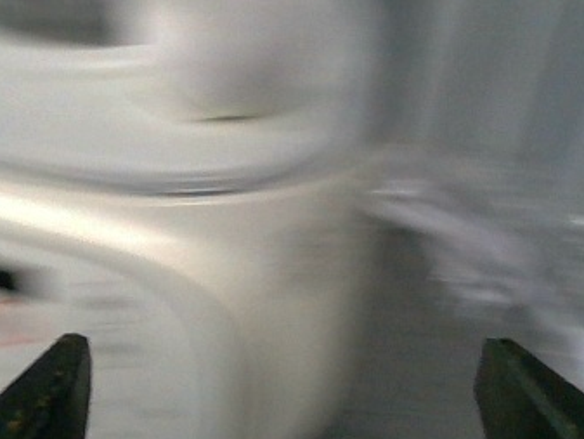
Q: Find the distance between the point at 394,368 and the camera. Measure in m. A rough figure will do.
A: 0.37 meters
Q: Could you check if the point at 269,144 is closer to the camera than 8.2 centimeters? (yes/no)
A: no
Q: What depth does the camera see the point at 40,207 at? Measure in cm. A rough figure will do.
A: 18 centimeters
